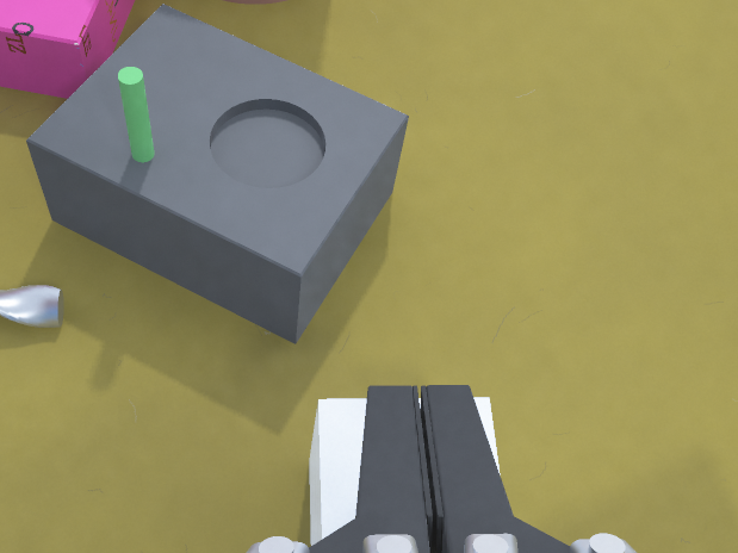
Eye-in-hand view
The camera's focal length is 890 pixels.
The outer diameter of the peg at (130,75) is 0.2 inches.
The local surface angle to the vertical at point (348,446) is 90°.
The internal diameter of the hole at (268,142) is 1.1 inches.
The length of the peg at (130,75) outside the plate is 1.1 inches.
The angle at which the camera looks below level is 58°.
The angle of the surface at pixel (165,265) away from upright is 0°.
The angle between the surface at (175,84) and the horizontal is 0°.
